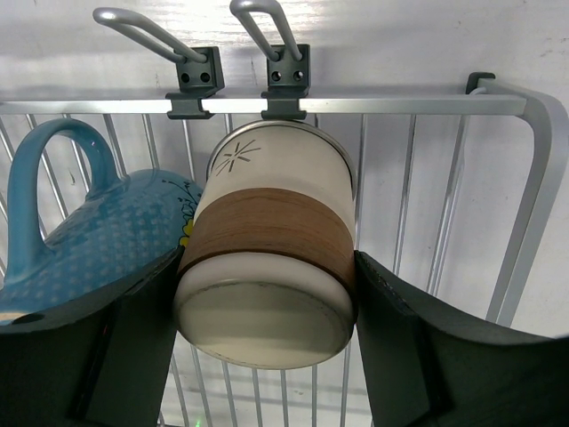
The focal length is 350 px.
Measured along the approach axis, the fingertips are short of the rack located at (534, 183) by 0.4 in.
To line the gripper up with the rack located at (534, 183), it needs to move 3.9 in to the right.
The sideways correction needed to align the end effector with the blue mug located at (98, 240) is 2.8 in to the left.
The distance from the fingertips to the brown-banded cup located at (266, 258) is 1.8 in.
